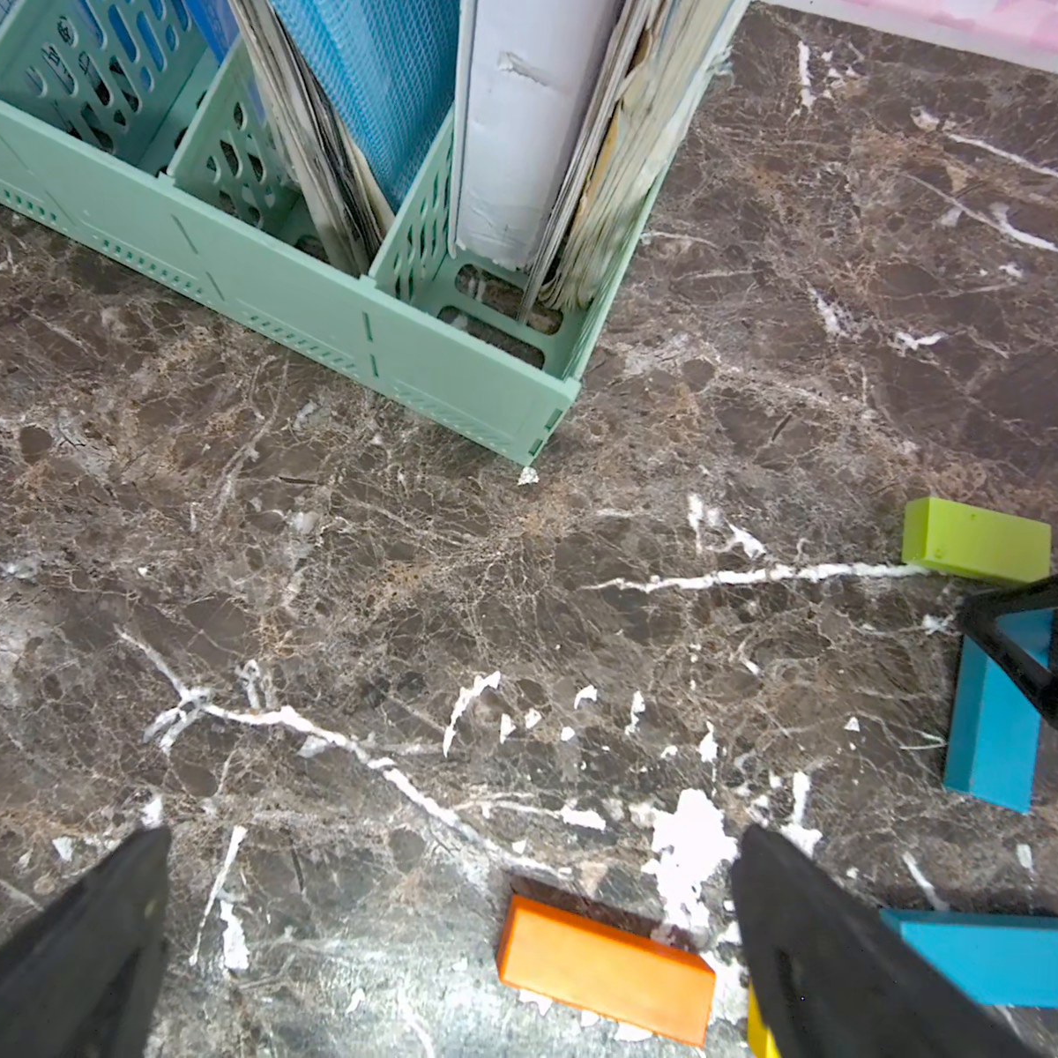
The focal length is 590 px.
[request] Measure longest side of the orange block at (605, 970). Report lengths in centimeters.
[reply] 9.2 cm
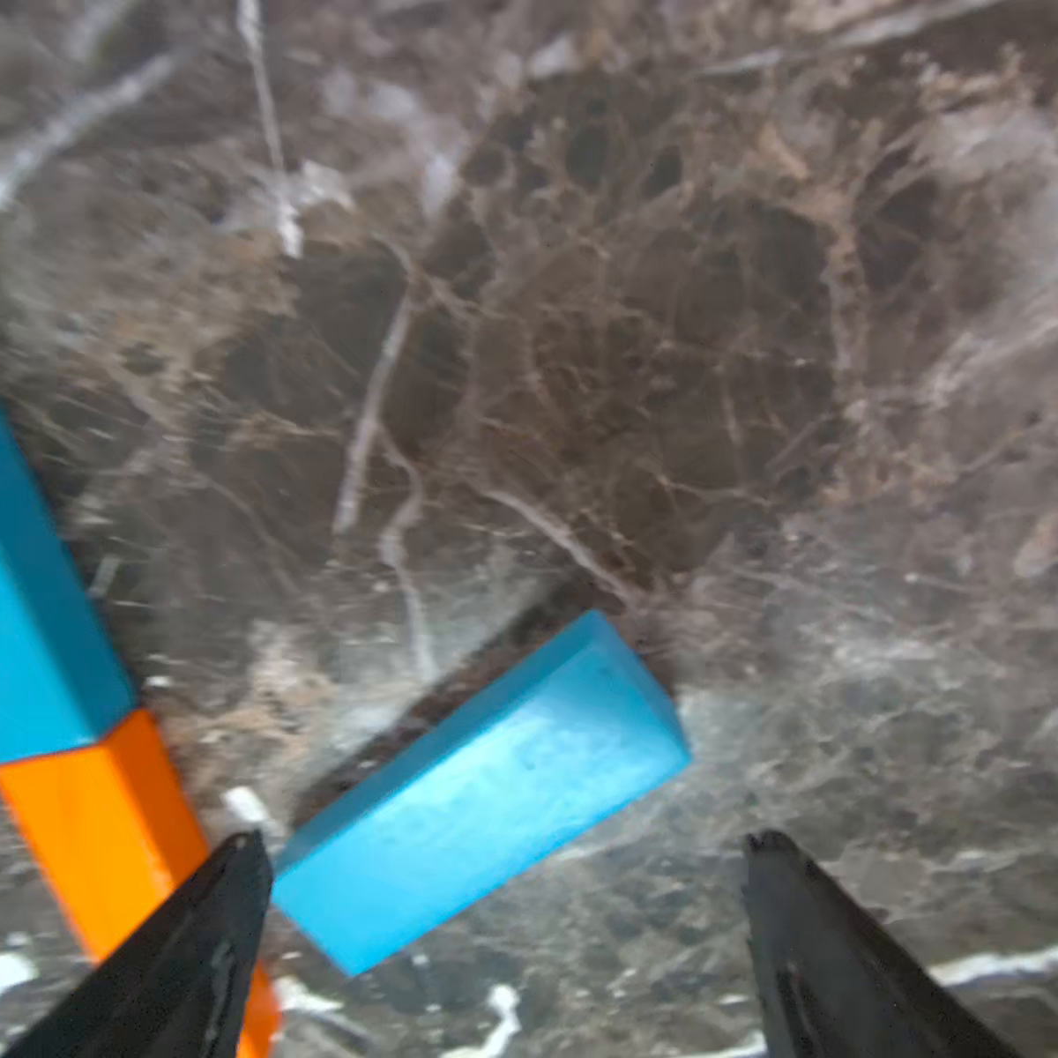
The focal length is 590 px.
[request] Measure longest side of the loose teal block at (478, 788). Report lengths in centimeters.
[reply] 9.0 cm
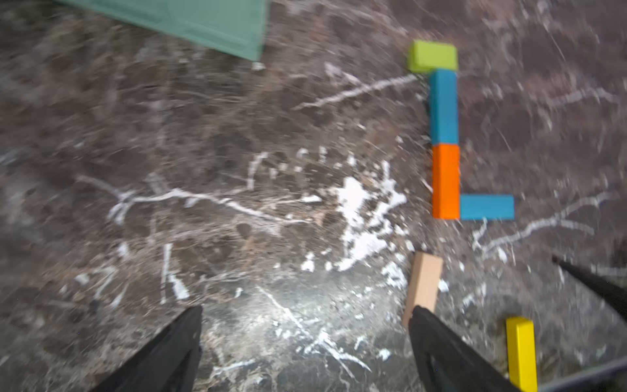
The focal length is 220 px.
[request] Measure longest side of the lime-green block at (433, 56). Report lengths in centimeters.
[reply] 6.5 cm
